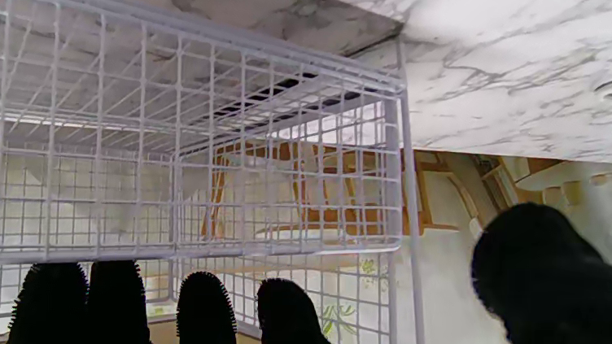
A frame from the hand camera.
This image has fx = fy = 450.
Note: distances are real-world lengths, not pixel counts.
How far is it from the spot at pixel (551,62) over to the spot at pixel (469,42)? They're about 7.5cm apart.
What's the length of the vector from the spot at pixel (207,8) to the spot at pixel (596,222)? Approximately 126.6cm.
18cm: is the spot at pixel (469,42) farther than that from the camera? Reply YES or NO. YES.
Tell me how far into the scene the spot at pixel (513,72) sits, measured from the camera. Somewhere near 31.0cm.
